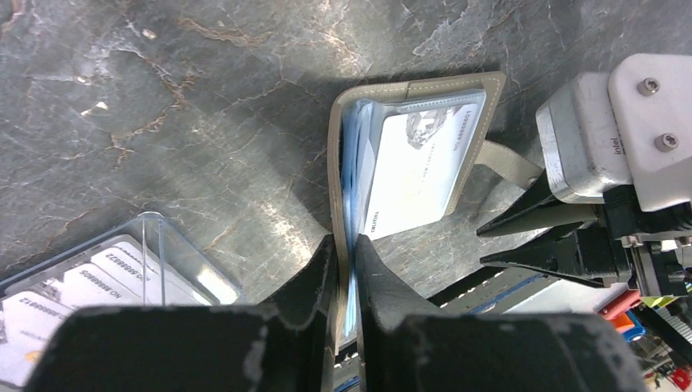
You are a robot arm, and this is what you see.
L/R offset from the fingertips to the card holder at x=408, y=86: 29 mm right
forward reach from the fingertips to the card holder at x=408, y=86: 66 mm
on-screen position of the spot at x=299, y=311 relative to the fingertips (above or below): below
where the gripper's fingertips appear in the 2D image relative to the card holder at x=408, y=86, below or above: below
